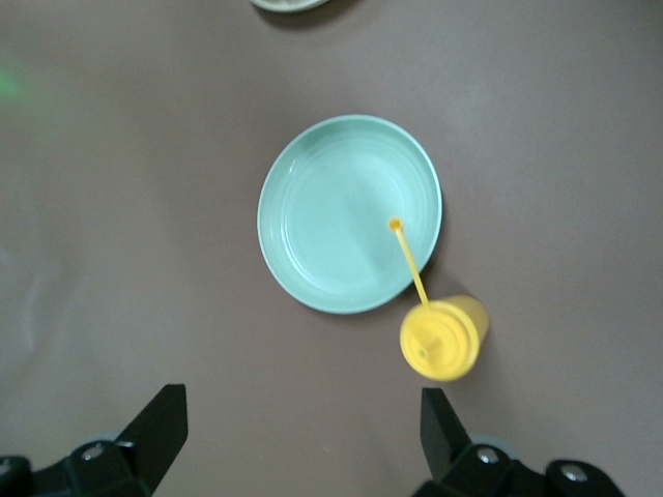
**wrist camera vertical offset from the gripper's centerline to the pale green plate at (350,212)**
Up: 2.7 inches

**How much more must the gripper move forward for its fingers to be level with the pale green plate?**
10.4 inches

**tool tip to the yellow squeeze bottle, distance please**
4.0 inches

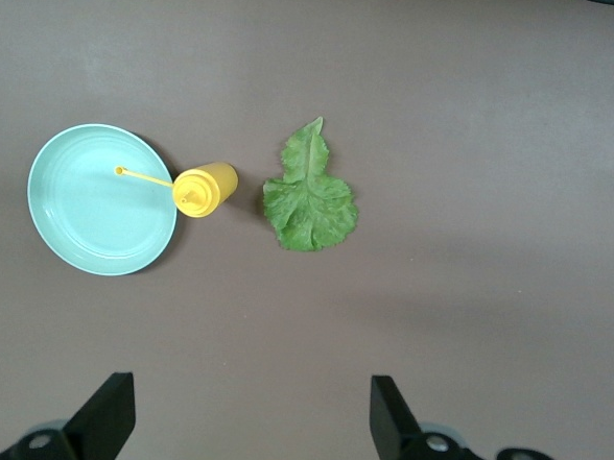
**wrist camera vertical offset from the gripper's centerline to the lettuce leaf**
Up: 2.7 inches

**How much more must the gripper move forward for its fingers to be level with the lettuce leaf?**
14.5 inches

